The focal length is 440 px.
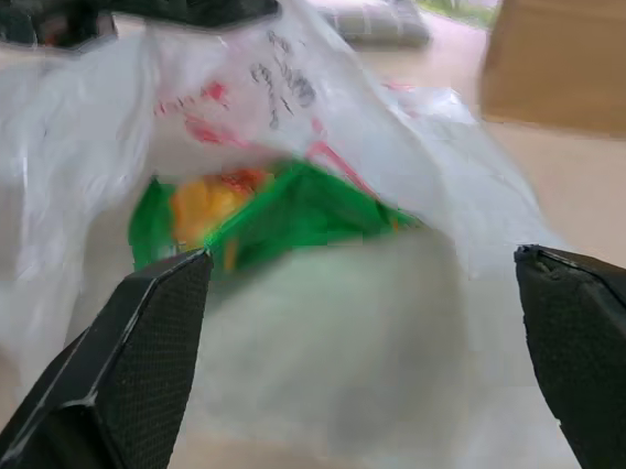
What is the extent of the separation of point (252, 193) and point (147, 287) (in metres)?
0.138

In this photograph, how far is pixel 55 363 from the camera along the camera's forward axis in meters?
0.062

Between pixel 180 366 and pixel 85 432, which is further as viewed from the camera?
pixel 180 366

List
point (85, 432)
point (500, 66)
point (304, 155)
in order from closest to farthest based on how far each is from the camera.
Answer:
point (85, 432), point (304, 155), point (500, 66)

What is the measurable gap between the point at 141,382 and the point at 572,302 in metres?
0.072

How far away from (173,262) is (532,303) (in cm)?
7.4

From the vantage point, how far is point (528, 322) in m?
0.092

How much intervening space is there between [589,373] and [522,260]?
3.0 centimetres

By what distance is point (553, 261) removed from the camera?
0.084 metres

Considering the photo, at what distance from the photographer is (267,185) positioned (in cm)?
20.7

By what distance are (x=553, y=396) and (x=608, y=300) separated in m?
0.024

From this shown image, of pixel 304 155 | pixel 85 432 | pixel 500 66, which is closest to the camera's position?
pixel 85 432

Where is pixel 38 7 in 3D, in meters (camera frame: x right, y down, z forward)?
(-0.101, -0.084, 0.159)

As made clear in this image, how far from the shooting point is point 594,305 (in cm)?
6.9

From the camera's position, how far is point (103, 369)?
0.192 ft

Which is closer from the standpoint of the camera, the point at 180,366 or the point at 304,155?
the point at 180,366

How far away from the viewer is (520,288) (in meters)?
0.096

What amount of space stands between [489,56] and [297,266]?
0.969 feet

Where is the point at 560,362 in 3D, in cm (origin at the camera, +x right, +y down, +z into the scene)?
(4.5, 2.4, 7.9)

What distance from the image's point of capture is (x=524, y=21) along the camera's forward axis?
353 millimetres

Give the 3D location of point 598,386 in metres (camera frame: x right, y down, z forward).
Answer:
(0.045, 0.024, 0.068)

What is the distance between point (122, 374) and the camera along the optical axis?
2.40 inches
